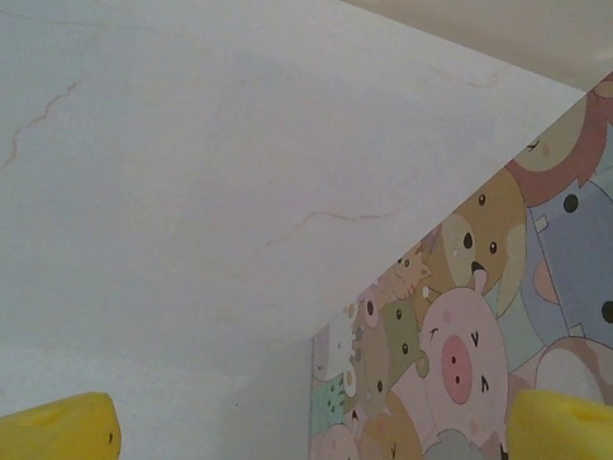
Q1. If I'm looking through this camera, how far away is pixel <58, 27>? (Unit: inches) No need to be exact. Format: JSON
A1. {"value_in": 16}

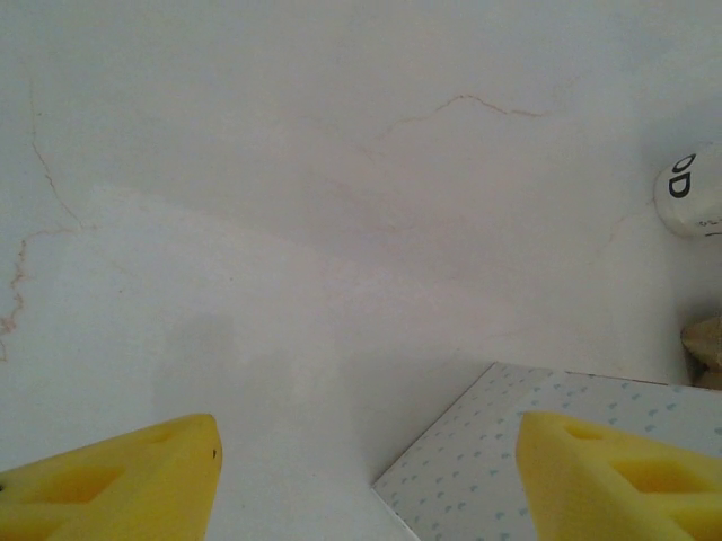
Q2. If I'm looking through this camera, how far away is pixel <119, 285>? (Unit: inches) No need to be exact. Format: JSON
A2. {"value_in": 9}

